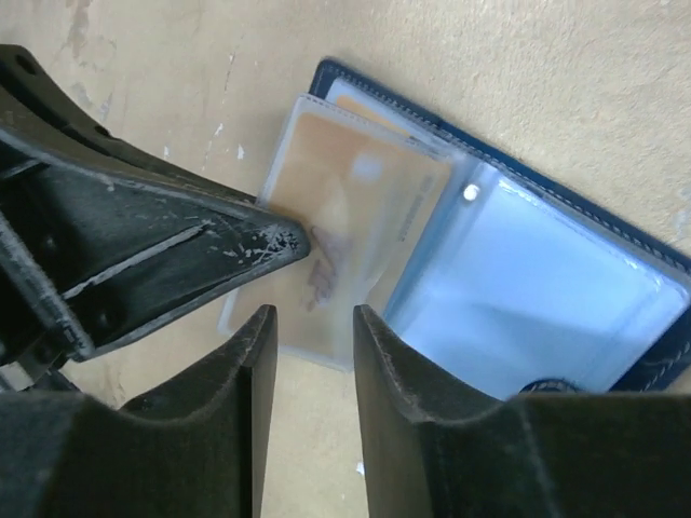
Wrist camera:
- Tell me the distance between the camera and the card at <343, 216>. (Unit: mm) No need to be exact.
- Roughly 162 mm.
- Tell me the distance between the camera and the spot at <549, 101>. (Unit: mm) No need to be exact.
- Roughly 148 mm.
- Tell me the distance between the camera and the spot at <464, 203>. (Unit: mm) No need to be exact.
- Roughly 161 mm.
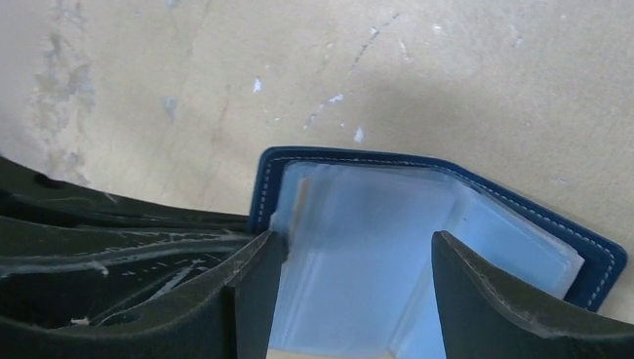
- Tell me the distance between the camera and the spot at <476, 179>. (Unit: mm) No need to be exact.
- Roughly 173 mm.
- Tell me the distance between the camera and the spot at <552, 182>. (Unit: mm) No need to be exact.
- Roughly 155 mm.
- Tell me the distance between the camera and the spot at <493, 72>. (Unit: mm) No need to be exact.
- Roughly 162 mm.
